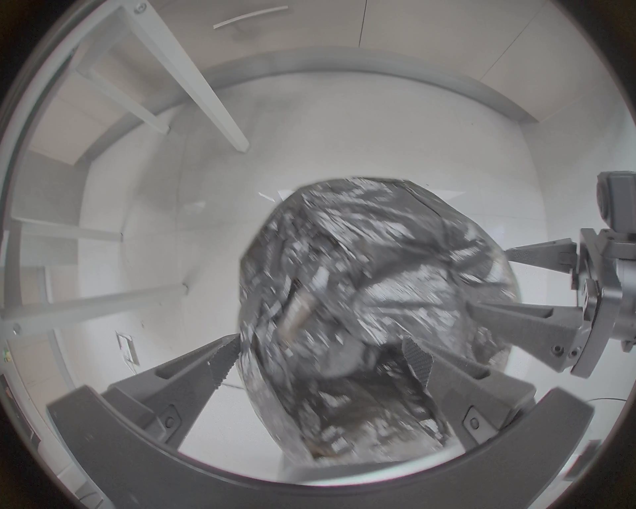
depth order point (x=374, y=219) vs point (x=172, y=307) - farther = Point (x=172, y=307).
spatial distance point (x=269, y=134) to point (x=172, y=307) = 49.6 cm.
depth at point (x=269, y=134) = 34.8 cm.
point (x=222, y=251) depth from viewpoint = 34.6 cm.
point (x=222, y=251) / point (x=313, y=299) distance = 33.7 cm.
